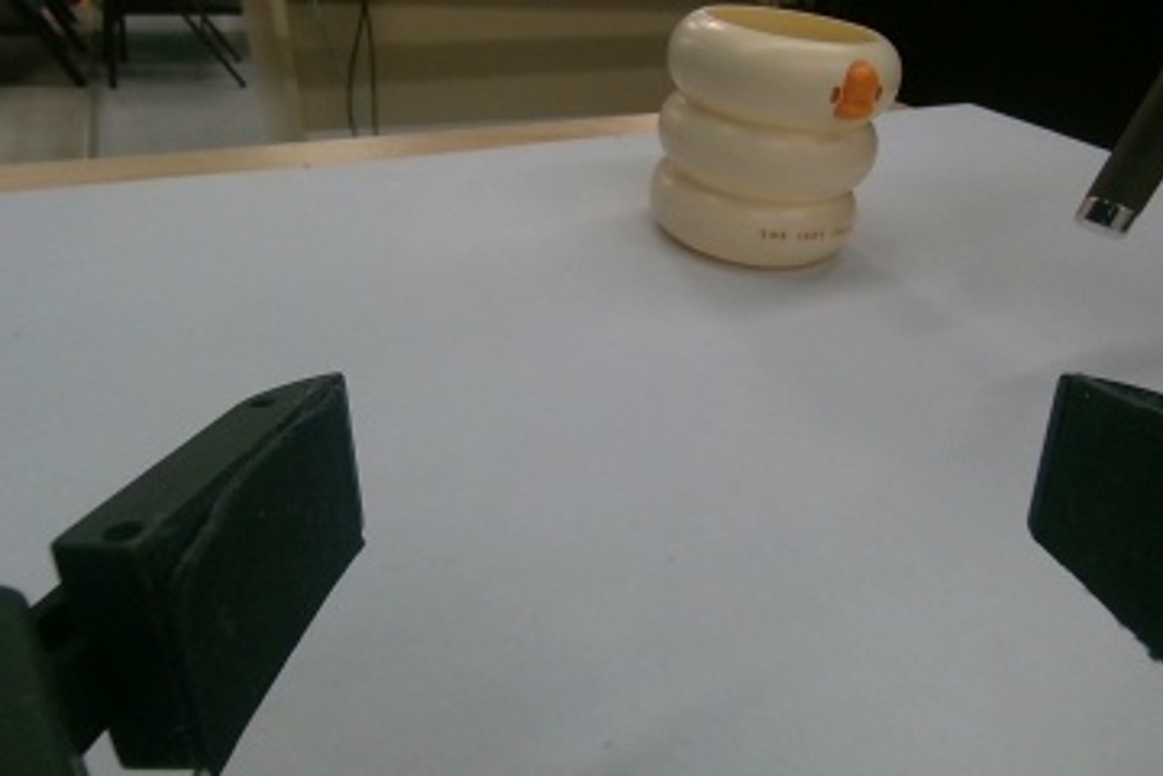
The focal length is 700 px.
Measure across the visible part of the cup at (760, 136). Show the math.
True size ~ 9.5 cm
Edge pixels: (661, 122), (872, 152)
Size in the image = sqrt((872 - 661)**2 + (152 - 122)**2) = 213 px
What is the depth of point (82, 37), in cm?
293.0
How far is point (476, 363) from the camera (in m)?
0.253
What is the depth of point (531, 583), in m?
0.179
